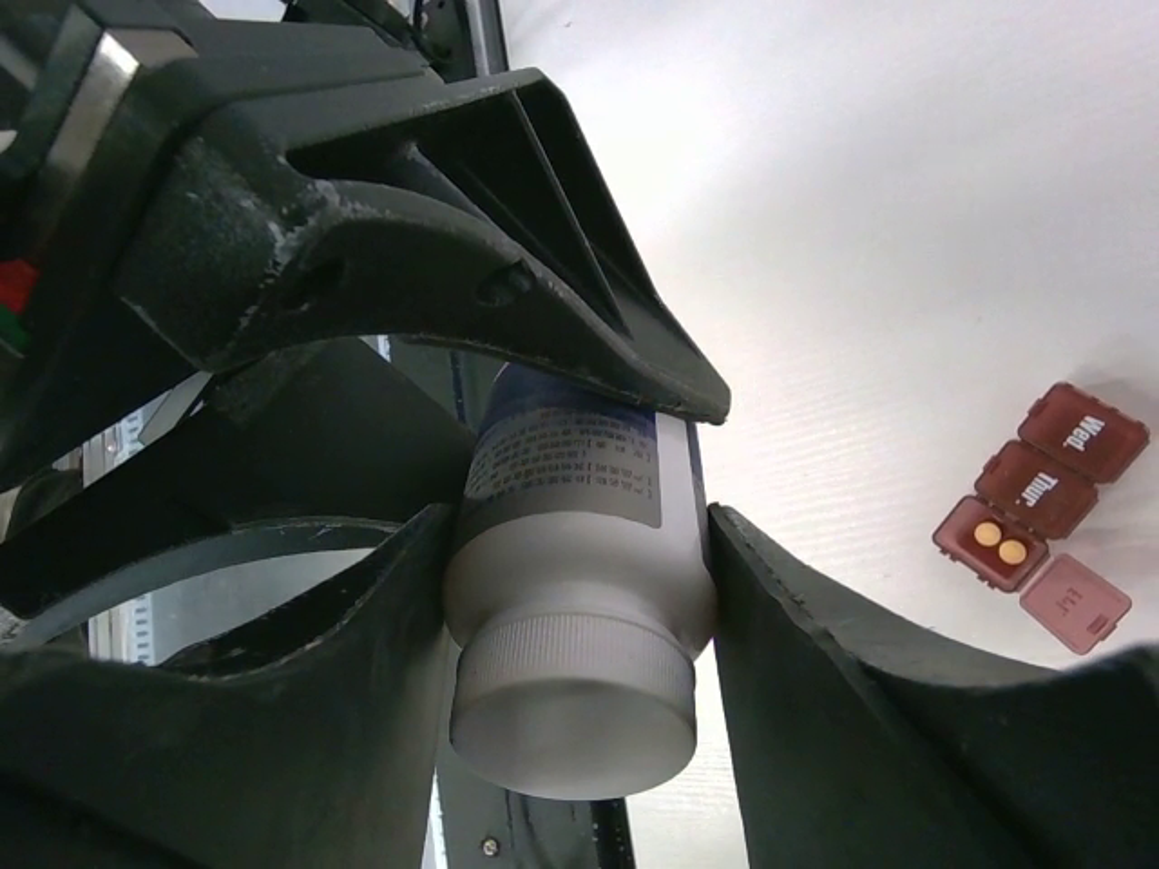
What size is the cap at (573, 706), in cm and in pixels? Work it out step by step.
Real span: about 3.5 cm
Edge pixels: (453, 706), (692, 706)
Span in the image = 692 - 453 = 239 px
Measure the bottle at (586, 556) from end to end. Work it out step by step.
Real span: about 7.0 cm
Edge pixels: (548, 797), (612, 401)
Span in the image = sqrt((612 - 548)^2 + (797 - 401)^2) = 401 px
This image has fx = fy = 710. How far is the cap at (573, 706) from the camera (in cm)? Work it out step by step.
Distance = focal length * real span / span in the image = 710 * 3.5 / 239 = 10.4 cm
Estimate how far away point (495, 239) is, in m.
0.089
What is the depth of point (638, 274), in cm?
15.3
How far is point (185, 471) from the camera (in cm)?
11.8
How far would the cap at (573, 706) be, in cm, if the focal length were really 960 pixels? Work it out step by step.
Distance = focal length * real span / span in the image = 960 * 3.5 / 239 = 14.1 cm
